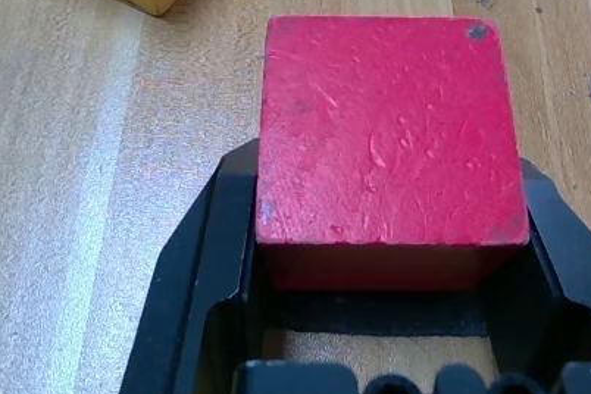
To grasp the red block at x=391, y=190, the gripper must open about 3.9 centimetres.
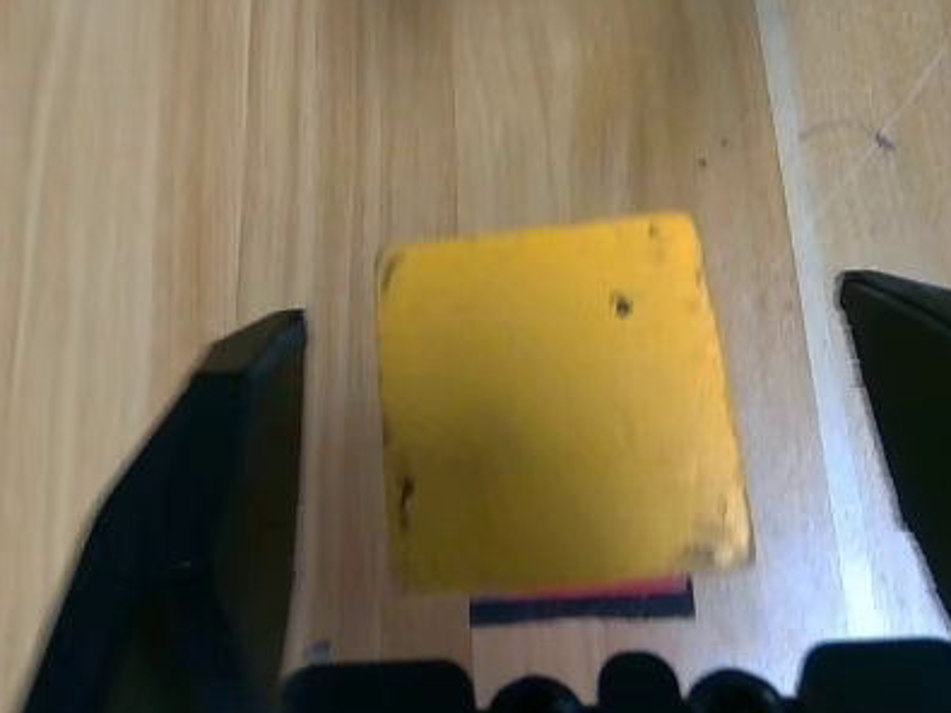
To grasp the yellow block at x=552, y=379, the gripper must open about 4.6 centimetres.
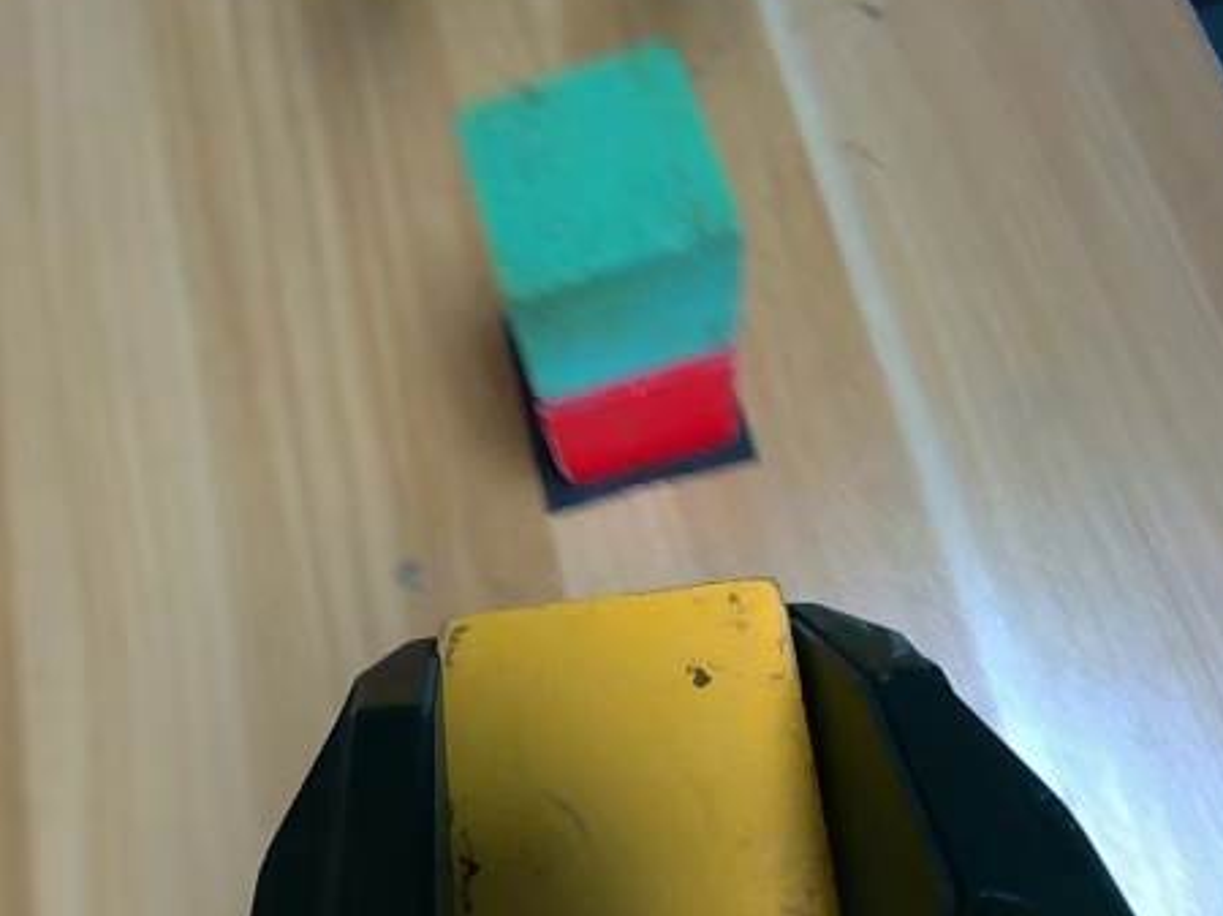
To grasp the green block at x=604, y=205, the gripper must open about 3.9 centimetres.
